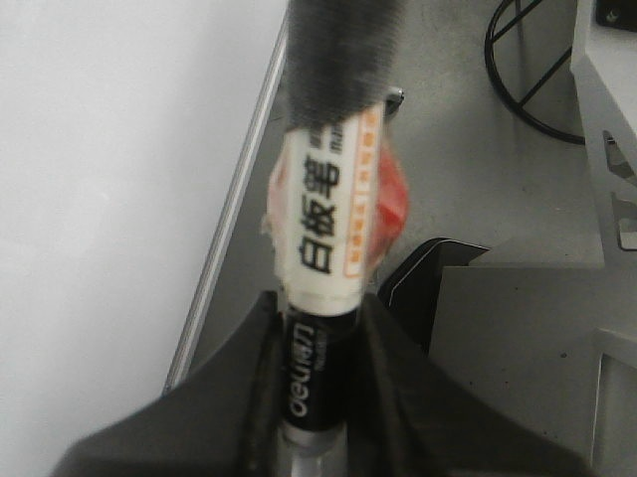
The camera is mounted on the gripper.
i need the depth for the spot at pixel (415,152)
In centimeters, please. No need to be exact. 123 centimeters.
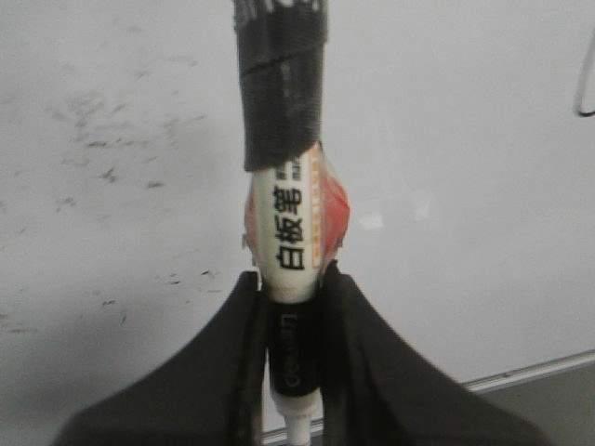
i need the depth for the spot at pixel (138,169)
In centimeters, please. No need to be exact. 22 centimeters.
